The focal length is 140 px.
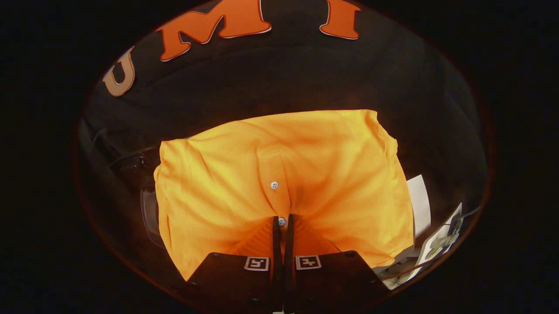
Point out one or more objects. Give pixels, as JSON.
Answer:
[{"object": "orange button-front shirt", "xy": [280, 174]}, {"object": "white sheet", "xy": [420, 204]}]

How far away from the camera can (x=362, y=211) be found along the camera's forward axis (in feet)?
0.410

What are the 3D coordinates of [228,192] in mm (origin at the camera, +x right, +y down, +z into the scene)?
(-63, 44, 148)

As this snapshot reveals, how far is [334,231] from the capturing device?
0.386 ft

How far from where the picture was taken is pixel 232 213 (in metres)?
0.136

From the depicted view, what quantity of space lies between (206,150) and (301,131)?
0.445 ft

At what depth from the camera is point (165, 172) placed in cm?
16.7

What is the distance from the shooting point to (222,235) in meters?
0.122

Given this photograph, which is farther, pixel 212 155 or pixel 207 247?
pixel 212 155

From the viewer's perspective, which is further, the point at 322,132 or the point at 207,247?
the point at 322,132

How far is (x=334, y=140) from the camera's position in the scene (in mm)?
173

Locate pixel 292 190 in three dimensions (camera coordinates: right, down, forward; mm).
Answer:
(10, 40, 148)

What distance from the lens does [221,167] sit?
16.3 cm

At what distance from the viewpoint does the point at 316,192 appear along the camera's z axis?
0.144m

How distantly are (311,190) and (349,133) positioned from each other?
10.7 cm

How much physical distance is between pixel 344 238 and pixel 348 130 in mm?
160
